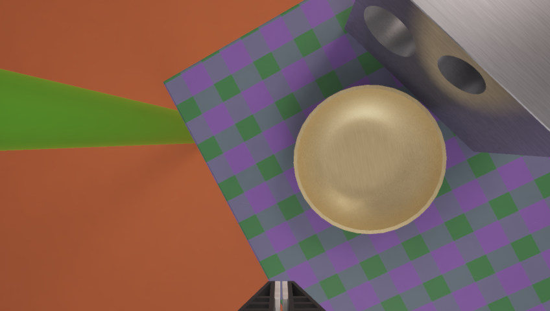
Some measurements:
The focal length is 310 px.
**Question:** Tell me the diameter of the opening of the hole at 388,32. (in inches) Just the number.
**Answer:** 2

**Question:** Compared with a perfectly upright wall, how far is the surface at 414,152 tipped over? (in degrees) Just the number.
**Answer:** 56

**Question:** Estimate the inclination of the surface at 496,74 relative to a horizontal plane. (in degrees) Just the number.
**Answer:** 2

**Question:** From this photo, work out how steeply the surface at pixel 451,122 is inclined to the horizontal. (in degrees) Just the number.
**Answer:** 90

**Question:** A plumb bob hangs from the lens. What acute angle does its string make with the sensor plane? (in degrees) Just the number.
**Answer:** 84

